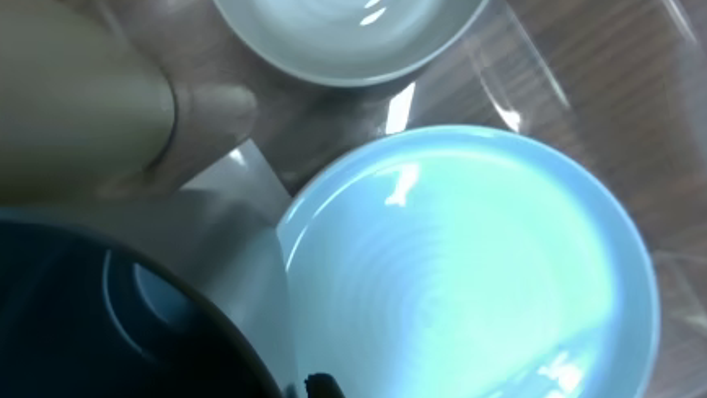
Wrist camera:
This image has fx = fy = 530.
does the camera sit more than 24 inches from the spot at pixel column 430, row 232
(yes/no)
No.
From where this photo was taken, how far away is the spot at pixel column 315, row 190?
Around 9.8 inches.
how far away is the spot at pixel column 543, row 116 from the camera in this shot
Around 11.1 inches.
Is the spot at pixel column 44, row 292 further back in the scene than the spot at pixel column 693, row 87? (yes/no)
No.
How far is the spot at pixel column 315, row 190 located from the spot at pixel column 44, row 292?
Around 5.1 inches.
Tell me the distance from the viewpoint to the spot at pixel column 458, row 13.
Around 8.7 inches.
